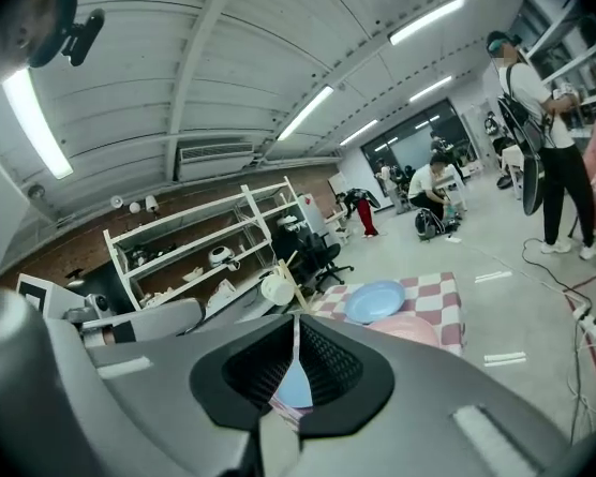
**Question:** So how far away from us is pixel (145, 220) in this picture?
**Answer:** About 184.6 centimetres

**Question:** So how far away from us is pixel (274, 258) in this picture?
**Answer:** About 268.1 centimetres

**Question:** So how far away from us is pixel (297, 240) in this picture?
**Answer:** About 218.5 centimetres

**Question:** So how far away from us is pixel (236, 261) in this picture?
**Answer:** About 205.7 centimetres

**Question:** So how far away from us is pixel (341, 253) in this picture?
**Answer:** About 346.5 centimetres

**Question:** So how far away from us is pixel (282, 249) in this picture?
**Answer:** About 231.2 centimetres

